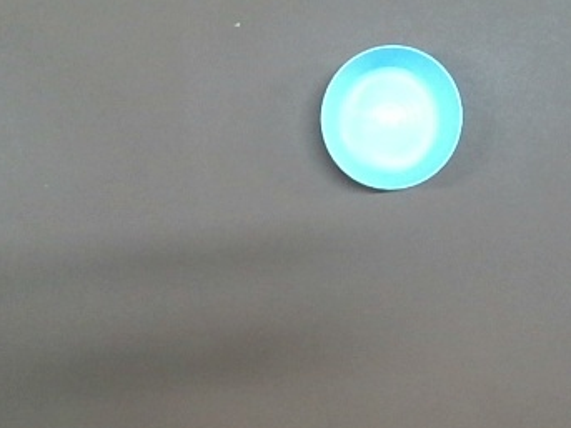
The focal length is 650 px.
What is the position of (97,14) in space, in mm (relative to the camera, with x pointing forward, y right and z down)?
(610, -169, -179)

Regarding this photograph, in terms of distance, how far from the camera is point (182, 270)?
2.055 ft

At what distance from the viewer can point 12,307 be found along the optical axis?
0.646 meters

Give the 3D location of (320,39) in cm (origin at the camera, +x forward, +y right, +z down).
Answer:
(59.3, 3.2, -15.6)

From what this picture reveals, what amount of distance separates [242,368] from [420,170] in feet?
0.844

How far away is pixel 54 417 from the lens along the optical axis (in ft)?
2.143

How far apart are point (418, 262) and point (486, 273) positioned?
66 mm

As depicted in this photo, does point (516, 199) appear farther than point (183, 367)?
No

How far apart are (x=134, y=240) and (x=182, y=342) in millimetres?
109

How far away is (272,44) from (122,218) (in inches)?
8.47

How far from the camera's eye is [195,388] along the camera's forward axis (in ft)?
2.087

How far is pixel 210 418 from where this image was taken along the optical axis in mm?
638

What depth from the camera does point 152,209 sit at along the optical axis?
623 millimetres

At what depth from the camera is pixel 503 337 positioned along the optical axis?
60.2 centimetres

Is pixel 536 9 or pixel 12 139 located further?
pixel 12 139

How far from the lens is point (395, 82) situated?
58.5 centimetres

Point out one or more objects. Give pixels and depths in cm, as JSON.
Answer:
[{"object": "blue bowl", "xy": [395, 117], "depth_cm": 58.8}]
